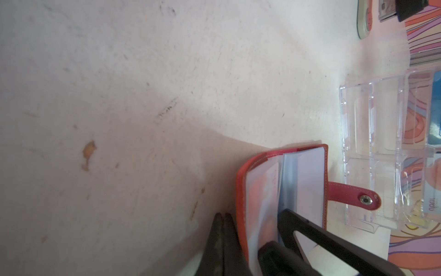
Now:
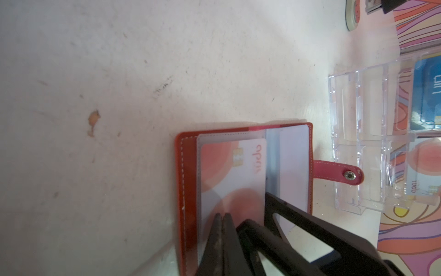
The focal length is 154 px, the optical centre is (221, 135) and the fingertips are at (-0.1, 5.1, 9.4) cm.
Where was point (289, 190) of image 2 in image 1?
[306, 209]
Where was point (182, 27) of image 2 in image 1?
[188, 44]
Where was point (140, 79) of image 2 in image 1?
[141, 103]
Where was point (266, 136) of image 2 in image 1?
[283, 160]
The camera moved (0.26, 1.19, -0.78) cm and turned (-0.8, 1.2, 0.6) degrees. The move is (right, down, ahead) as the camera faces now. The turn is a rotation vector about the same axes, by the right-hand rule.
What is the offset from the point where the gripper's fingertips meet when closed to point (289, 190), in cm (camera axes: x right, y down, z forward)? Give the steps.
Match in image 1: (306, 209)
Lens distortion: small, but non-square pixels can throw off triangulation
Depth ≈ 14.7 cm
Right of the camera ≈ 6.5 cm
Down from the camera ≈ 4.9 cm
From the fingertips = (right, down, depth) - fingertips = (6.5, 4.9, 14.7) - (-0.1, 5.1, 9.4) = (6.6, -0.2, 5.3) cm
Would the fingertips close on that exact spot? no
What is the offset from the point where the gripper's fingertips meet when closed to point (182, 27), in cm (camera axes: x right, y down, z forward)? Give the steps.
Match in image 1: (188, 44)
Lens distortion: small, but non-square pixels can throw off triangulation
Depth ≈ 8.6 cm
Right of the camera ≈ -2.2 cm
Down from the camera ≈ -5.6 cm
From the fingertips = (right, down, depth) - fingertips = (-2.2, -5.6, 8.6) - (-0.1, 5.1, 9.4) = (-2.1, -10.7, -0.8) cm
Would the fingertips close on that exact spot? no
